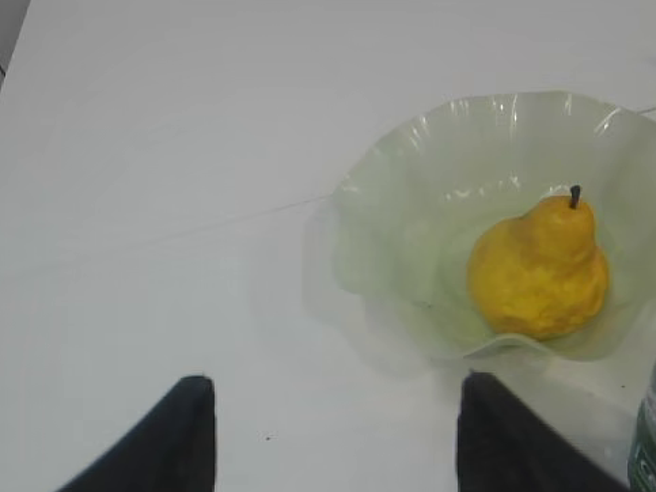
Tell me the distance between the spot at pixel (481, 224) and the pale green plate @ (402, 214). Answer in inches. A rough figure will do. 2
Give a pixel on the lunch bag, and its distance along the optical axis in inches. Not in this picture
depth of the pear
Answer in inches. A rough figure will do. 14
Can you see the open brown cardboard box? Nope
